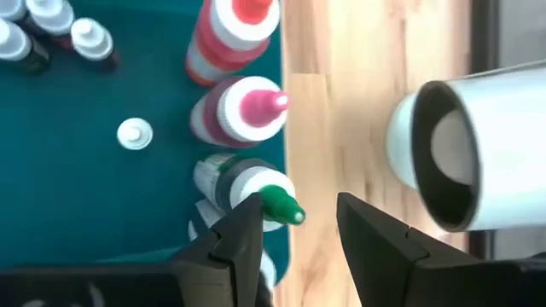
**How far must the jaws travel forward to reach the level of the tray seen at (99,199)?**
around 0.066 meters

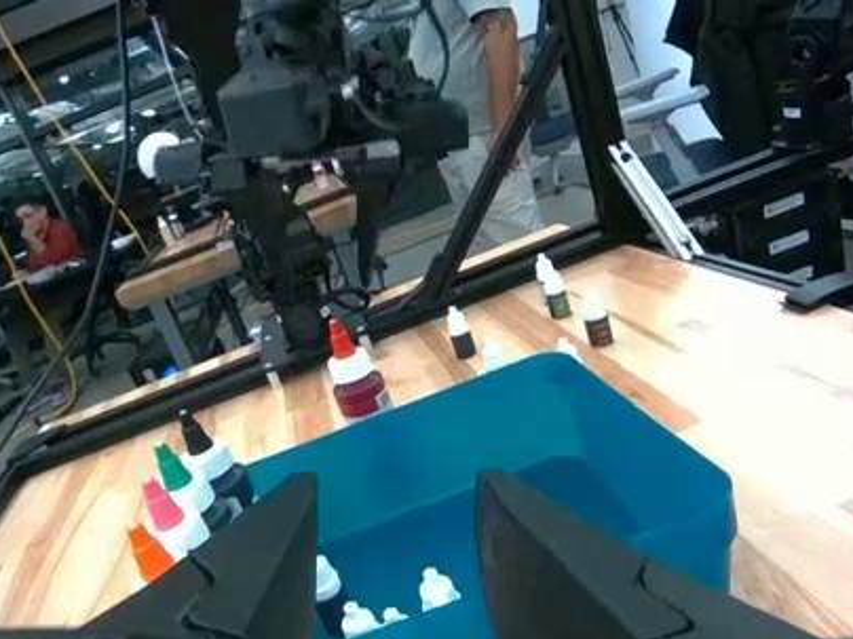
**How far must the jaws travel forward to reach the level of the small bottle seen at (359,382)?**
around 0.329 meters

